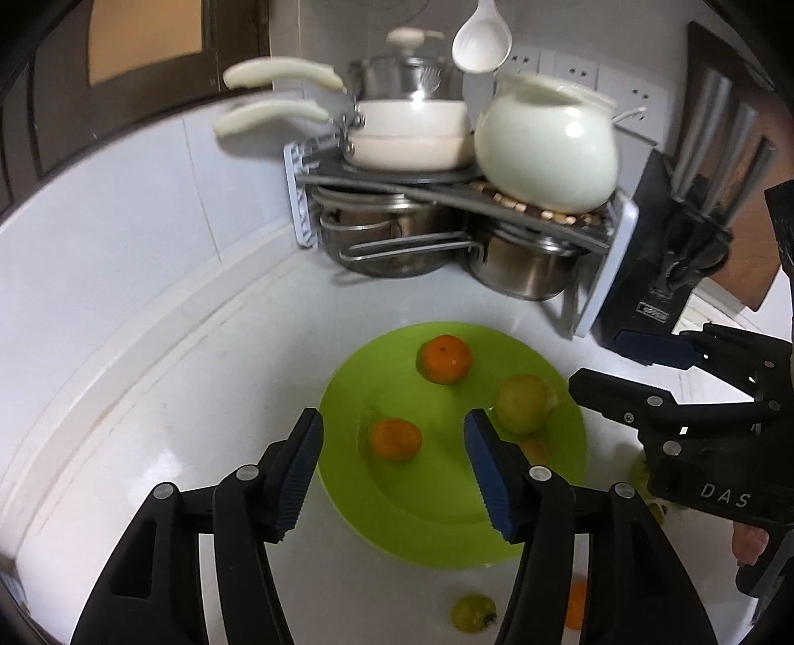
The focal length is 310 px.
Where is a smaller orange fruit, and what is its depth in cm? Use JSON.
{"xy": [395, 439], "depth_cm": 20.2}
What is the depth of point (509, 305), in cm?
35.1
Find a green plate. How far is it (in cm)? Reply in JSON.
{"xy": [420, 509], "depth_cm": 18.8}
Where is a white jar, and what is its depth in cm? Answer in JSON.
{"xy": [544, 137], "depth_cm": 18.9}
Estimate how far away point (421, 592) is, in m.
0.15
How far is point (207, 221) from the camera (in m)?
0.30
